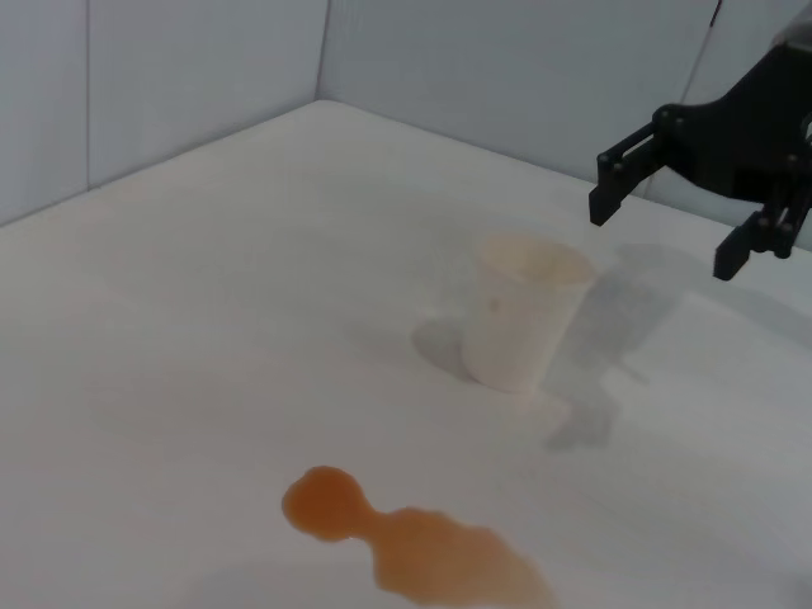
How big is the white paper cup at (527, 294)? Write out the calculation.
Real span ≈ 9.6 cm
Opposite edges: (501, 389), (542, 240)
Span in pixels = √((542 − 501)² + (389 − 240)²) = 155 px
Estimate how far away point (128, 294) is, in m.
0.479
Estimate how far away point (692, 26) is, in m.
0.755
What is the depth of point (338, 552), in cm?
34.2
